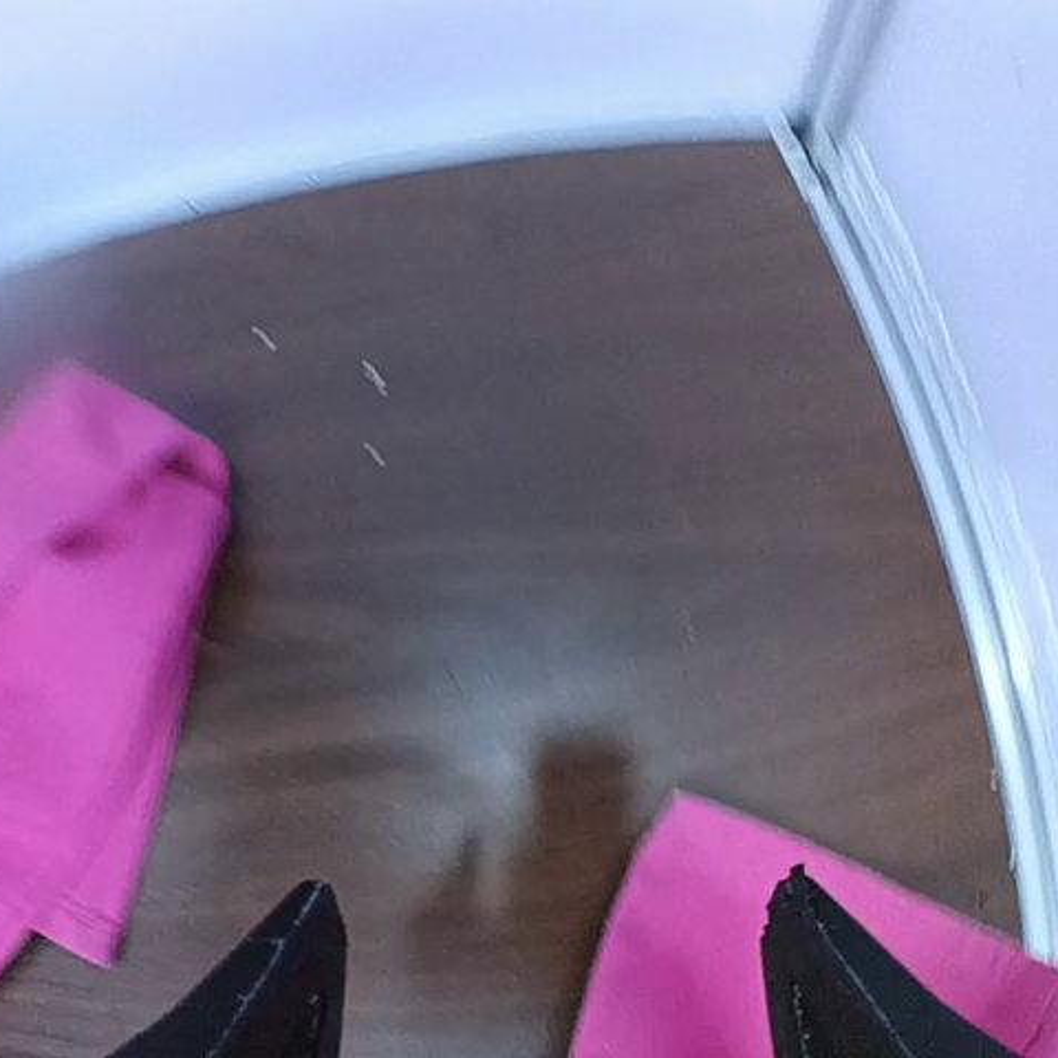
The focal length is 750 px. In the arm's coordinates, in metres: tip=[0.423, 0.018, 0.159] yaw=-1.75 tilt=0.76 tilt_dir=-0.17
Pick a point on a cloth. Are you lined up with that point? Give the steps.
Cloth: pixel (9, 662)
Spot straight below the gripper: (558, 842)
Gap right in the picture ≈ -0.209 m
Gap up in the picture ≈ 0.054 m
Picture right, in the arm's axes = (cos(yaw), sin(yaw)) = (cos(-1.75), sin(-1.75)) = (-0.178, -0.984)
Picture up, in the arm's axes = (-sin(yaw), cos(yaw)) = (0.984, -0.178)
Move = gap right × picture right + gap up × picture up = -0.209 × (-0.178, -0.984) + 0.054 × (0.984, -0.178) = (0.090, 0.196) m
Target = tip + move = (0.423, 0.018) + (0.090, 0.196) = (0.513, 0.214) m
Distance to move = √(0.090² + 0.196²) = 0.216 m
Lined up (within 0.02 m)? 0.216 ≥ 0.02, so no
